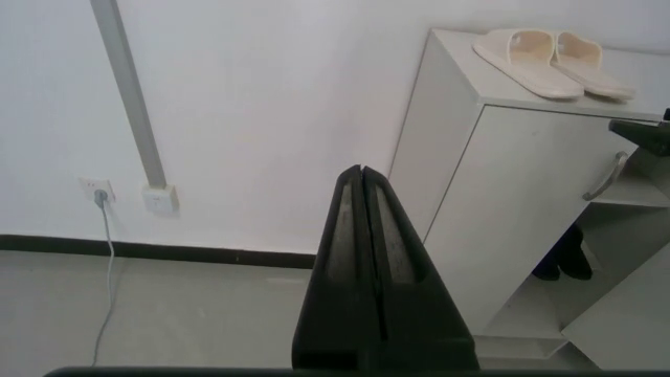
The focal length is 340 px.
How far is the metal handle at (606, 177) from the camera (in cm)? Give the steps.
Actual span ≈ 8.7 cm
Opposite edges: (589, 200), (626, 153)
Apparent span = √((626 − 589)² + (200 − 153)²) = 60 px
Depth = focal length × actual span / apparent span = 340 × 8.7 / 60 = 49.3 cm
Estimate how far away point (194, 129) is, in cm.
77.2
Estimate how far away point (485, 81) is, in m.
0.471
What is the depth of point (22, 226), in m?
0.937
